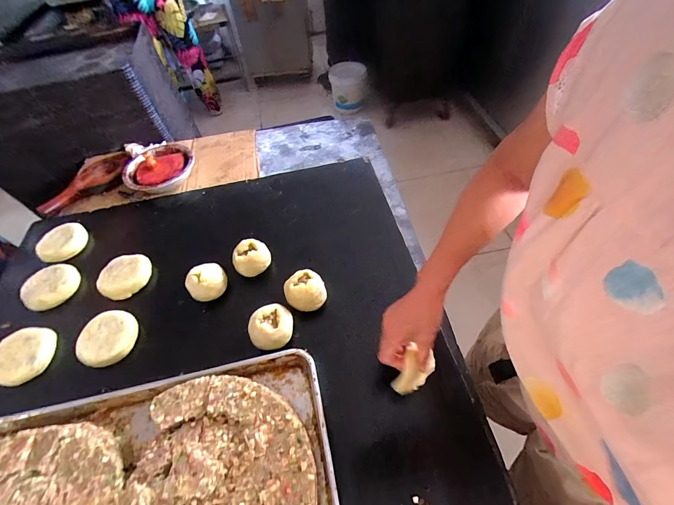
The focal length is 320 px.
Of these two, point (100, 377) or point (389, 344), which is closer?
point (389, 344)

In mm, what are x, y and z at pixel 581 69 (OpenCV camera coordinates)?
(170, -128, 221)

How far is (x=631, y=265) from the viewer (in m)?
0.218

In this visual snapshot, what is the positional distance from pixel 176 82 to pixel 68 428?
2.458m

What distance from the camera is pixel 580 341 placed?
0.827 ft

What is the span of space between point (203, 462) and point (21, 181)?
3.967 ft

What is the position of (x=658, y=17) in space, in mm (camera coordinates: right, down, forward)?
(178, -131, 176)

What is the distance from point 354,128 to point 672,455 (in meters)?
0.999

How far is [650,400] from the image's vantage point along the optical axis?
0.689 ft

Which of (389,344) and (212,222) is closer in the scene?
(389,344)

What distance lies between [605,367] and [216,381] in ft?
1.562

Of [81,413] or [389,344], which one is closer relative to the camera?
[389,344]

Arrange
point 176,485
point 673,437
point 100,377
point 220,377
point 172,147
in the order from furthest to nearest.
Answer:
point 172,147, point 100,377, point 220,377, point 176,485, point 673,437

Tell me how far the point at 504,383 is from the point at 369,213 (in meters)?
0.467

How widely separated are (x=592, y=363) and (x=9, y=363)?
0.870 m

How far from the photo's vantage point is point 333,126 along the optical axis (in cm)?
103.1

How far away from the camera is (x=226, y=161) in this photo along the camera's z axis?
93.7cm

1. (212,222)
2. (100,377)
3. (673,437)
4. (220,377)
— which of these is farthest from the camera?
(212,222)

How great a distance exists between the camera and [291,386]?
20.99 inches

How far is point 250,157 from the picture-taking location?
95.3 centimetres

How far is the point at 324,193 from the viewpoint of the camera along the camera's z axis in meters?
0.838

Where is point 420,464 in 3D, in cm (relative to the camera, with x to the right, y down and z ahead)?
(15.0, 38.3, 57.4)

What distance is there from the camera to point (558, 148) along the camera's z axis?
248 mm
